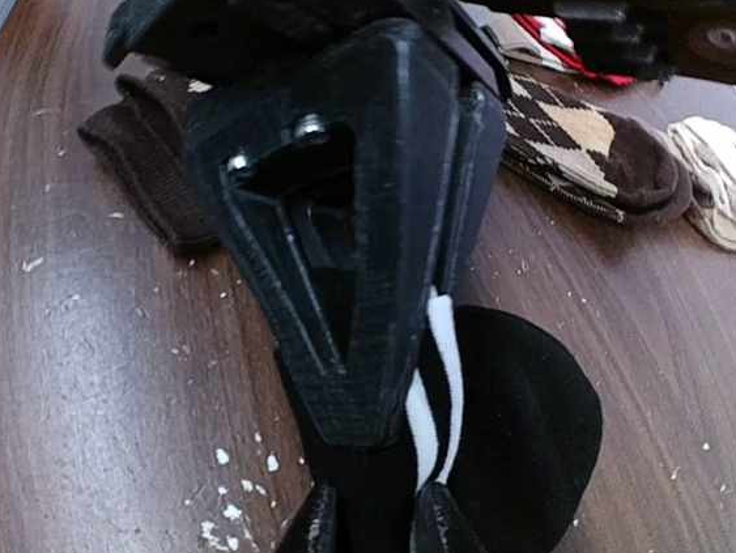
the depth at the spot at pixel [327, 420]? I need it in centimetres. 8.8 cm, roughly.
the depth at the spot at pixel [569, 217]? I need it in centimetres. 17.6 cm, roughly.
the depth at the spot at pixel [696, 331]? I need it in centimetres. 16.4 cm, roughly.
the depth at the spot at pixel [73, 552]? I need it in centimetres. 8.2 cm, roughly.
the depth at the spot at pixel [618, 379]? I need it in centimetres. 14.3 cm, roughly.
